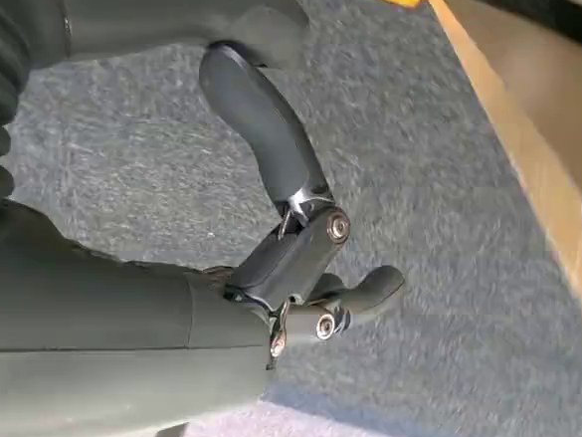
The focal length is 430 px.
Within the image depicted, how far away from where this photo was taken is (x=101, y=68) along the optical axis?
2.745 feet

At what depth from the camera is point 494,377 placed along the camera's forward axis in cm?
107.3

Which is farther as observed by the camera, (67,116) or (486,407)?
(486,407)

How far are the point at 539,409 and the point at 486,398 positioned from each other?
0.470 ft

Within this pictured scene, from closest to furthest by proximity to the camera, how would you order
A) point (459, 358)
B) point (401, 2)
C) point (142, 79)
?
1. point (401, 2)
2. point (142, 79)
3. point (459, 358)

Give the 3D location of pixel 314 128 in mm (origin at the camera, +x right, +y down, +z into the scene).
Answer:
(47, -169, 815)

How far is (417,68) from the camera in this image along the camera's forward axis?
0.717 m

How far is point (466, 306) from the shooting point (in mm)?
970

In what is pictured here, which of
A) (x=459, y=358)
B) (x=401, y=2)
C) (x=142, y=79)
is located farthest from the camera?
(x=459, y=358)

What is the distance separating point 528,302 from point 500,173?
335 mm

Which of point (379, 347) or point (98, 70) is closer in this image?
point (98, 70)

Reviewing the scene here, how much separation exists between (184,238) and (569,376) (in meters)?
1.007

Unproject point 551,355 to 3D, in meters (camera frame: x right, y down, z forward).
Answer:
(0.632, 0.334, 0.995)

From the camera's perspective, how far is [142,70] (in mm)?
823

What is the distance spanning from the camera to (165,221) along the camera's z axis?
40.06 inches

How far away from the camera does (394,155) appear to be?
810 millimetres

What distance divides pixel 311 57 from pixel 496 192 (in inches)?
16.98

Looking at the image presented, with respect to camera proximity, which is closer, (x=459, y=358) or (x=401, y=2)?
(x=401, y=2)

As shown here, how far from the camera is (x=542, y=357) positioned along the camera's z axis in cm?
100.3

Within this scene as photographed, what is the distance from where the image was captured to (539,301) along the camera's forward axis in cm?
91.9

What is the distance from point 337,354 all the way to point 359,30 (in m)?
0.813

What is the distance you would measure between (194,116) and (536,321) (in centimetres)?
87.5

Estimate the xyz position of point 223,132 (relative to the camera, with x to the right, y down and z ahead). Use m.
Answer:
(-0.132, -0.169, 0.863)
